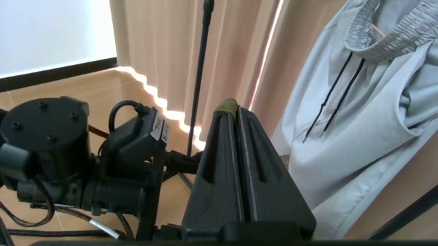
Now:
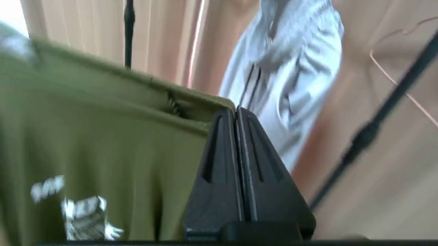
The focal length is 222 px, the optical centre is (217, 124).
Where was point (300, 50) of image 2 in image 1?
[432, 38]
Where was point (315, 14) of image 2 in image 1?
out of view
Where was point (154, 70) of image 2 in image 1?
[224, 58]
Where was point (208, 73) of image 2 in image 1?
[283, 63]
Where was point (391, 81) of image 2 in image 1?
out of view
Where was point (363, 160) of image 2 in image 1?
out of view
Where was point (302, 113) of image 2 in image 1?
[433, 112]
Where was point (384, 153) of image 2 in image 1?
out of view
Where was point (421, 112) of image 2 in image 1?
out of view
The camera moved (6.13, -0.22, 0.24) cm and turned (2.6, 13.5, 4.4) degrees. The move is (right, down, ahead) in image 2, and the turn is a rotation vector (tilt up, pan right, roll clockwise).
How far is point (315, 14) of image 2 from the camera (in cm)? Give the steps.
Match in image 1: out of view, so can't triangulate
Depth by eye ≈ 28.7 cm
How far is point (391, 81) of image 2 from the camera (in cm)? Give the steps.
Match in image 1: out of view, so can't triangulate
Depth by eye ≈ 51.8 cm
